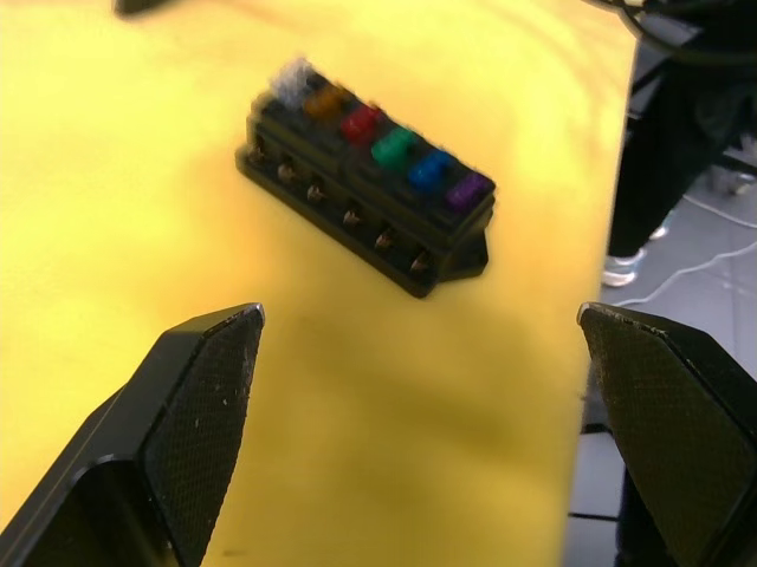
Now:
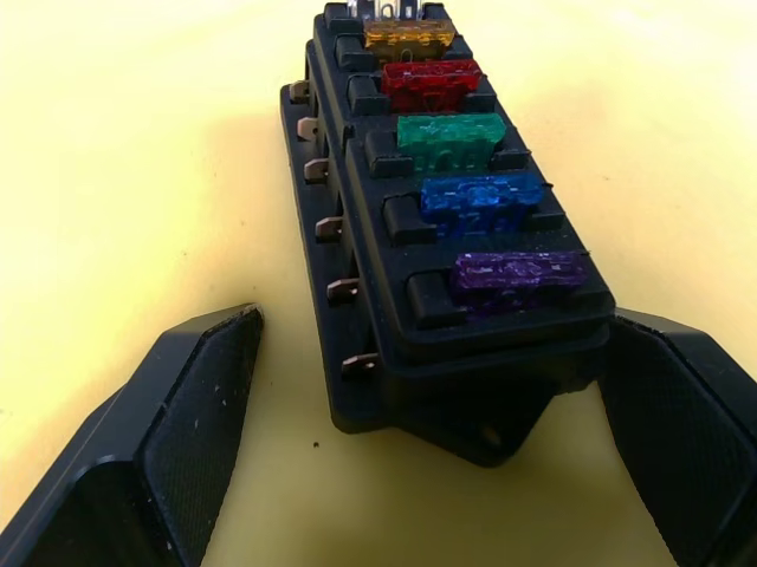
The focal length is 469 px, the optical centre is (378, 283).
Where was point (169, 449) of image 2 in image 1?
on the gripper
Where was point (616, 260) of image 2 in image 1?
hidden
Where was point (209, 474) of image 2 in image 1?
on the gripper
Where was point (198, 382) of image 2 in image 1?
on the gripper
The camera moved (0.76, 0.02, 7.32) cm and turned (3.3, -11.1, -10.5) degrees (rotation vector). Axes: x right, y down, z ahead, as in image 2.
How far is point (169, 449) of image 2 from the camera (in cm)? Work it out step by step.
In image 1: it moves with the camera, so can't triangulate
Depth by eye ~ 6.0 cm
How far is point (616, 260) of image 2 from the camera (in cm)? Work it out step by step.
In image 1: hidden, so can't triangulate
Depth by eye ~ 12.0 cm
